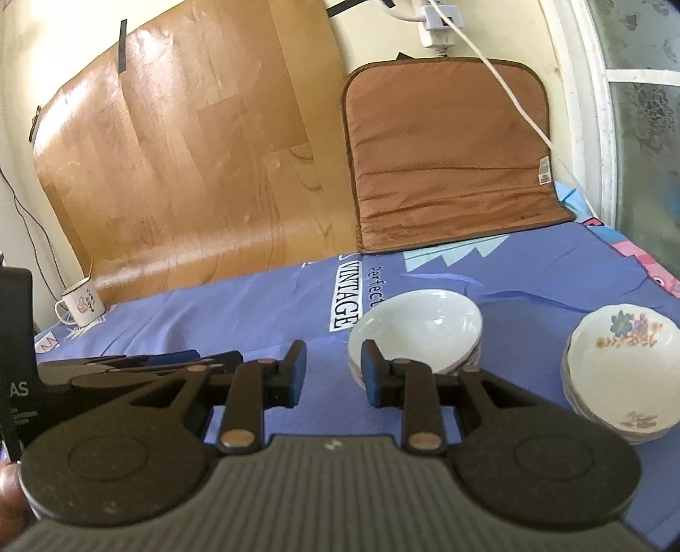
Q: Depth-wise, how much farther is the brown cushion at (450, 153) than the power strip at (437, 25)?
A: 12.8 centimeters
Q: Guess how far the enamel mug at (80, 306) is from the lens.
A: 52.0 centimeters
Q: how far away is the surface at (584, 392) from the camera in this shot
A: 13.5 centimeters
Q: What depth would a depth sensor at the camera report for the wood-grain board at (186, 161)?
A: 52.0 centimeters
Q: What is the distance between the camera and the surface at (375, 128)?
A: 46.4 centimeters
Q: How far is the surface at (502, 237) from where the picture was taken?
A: 39.8 centimeters
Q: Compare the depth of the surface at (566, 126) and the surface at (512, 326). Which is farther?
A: The surface at (566, 126)
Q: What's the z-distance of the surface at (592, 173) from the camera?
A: 42.7 centimeters
